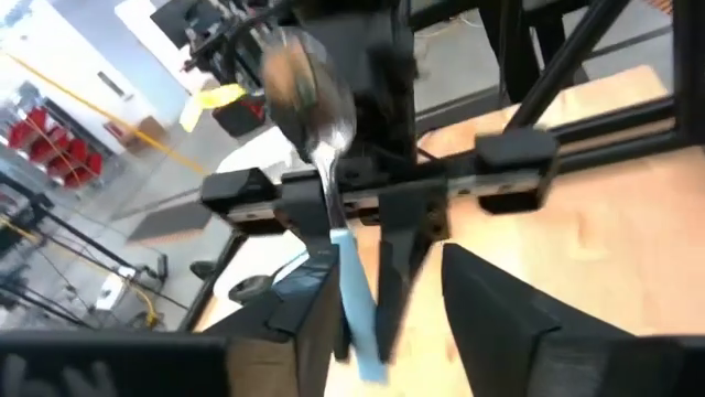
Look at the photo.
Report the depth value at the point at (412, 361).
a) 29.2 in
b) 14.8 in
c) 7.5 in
b)
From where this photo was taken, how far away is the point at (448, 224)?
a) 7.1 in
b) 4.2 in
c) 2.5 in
a)
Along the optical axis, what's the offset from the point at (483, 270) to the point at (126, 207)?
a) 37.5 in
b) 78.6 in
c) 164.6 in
c)
